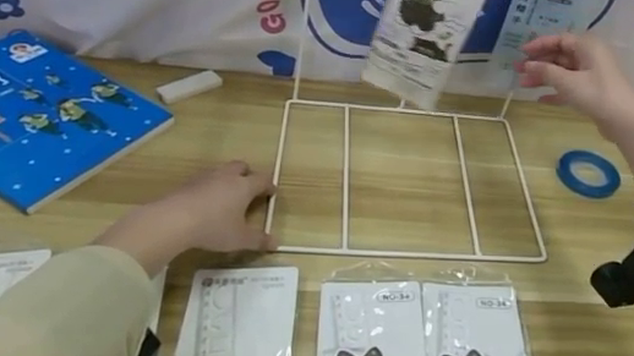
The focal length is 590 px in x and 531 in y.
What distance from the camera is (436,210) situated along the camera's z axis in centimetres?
56.3

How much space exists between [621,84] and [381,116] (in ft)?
0.947

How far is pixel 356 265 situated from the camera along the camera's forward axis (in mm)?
518

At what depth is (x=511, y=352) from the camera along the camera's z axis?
0.462m

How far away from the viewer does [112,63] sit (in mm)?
670

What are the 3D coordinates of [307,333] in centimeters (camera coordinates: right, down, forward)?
(-0.5, 12.9, 47.8)

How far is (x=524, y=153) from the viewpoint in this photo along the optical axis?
2.048 feet

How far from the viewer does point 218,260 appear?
0.534m

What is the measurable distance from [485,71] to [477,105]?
7.7cm

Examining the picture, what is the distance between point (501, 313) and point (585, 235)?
14.0cm

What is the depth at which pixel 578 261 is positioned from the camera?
533 mm

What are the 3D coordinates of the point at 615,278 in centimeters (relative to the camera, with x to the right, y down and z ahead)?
(19.9, 7.7, 38.3)

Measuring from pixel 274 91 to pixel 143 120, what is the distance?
0.136 metres

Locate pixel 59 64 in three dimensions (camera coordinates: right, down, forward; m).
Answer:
(-0.262, -0.133, 0.649)

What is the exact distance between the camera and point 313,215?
1.811 feet

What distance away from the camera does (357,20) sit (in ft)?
2.075
